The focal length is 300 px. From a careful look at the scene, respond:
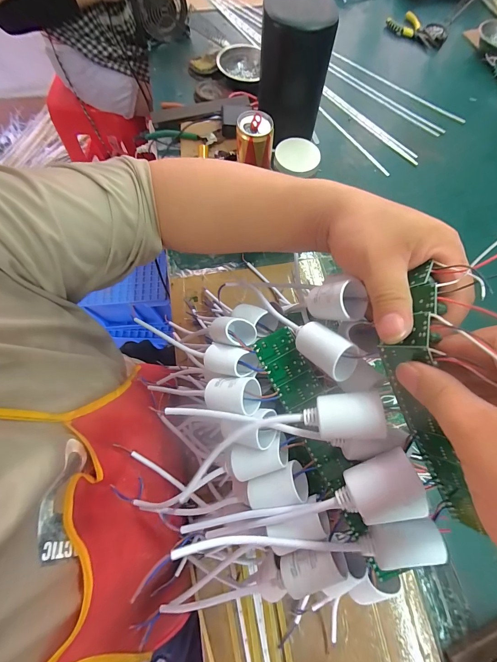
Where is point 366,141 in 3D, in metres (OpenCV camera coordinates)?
(0.270, -0.434, 0.618)

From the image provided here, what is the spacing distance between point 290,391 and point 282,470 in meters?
0.059

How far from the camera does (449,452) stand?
18.8cm

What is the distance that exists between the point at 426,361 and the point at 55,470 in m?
0.261

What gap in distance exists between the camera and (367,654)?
35.4 centimetres

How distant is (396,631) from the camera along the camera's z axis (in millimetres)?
362

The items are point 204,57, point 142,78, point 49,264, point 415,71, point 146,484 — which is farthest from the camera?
point 142,78

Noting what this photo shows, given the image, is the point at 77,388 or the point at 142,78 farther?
the point at 142,78

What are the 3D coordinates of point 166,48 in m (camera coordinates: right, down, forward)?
(-0.197, -0.695, 0.682)

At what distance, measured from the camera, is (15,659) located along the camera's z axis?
0.622ft

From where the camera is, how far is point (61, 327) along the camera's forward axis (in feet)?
0.870

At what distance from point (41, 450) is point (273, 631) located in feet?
1.114

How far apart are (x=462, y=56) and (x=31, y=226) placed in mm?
1071

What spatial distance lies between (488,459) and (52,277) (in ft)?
1.017

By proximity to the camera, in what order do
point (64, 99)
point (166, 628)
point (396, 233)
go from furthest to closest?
point (64, 99) → point (166, 628) → point (396, 233)

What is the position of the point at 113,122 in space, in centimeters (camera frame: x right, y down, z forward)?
(-47.0, -75.1, 103.0)

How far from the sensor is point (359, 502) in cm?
19.3

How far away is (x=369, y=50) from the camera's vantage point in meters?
0.870

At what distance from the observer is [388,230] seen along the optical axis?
184 mm

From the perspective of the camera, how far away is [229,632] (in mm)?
370

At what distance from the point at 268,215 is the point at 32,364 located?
0.226m

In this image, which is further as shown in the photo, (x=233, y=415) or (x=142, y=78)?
(x=142, y=78)

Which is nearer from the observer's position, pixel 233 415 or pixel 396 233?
pixel 396 233
